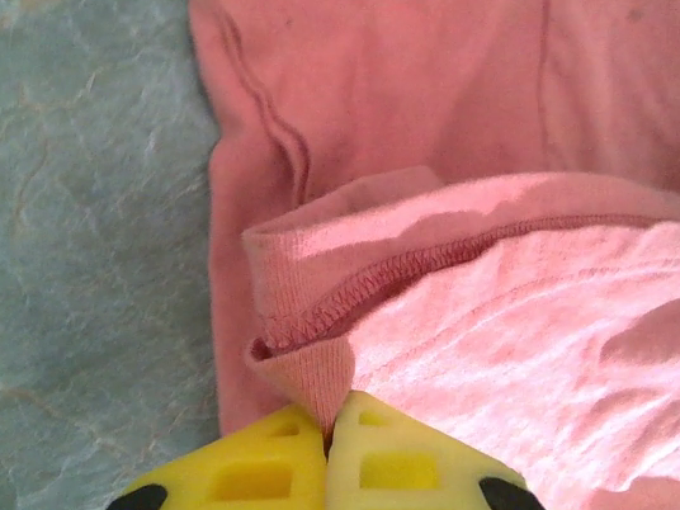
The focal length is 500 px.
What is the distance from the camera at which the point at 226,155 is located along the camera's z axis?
0.17m

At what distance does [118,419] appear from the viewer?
16.9 cm

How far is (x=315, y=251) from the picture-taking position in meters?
0.10

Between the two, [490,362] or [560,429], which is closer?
[490,362]

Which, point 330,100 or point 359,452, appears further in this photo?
point 330,100

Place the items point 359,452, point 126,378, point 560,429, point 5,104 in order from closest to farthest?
point 359,452, point 5,104, point 126,378, point 560,429

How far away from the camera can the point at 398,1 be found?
189 millimetres

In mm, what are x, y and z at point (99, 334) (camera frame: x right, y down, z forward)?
(-79, 26, 163)

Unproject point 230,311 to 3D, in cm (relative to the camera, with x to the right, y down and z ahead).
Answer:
(-3.9, 2.0, 17.5)

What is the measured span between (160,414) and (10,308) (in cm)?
6.0

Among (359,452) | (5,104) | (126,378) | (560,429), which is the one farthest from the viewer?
(560,429)

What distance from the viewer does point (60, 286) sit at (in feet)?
0.51

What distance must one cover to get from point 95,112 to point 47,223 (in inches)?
1.50

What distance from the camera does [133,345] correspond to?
0.17 meters

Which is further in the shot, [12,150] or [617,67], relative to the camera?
[617,67]

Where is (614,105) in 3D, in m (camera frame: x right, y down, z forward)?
(0.129, -0.070, 0.233)

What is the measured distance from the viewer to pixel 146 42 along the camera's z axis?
157 mm

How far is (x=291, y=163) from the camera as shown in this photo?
0.581 feet

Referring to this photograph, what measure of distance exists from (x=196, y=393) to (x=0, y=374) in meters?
0.06

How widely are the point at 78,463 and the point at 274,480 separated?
0.13 meters

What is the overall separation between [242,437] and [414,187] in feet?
0.42

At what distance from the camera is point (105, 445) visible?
6.62 inches

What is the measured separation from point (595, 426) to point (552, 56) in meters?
0.16
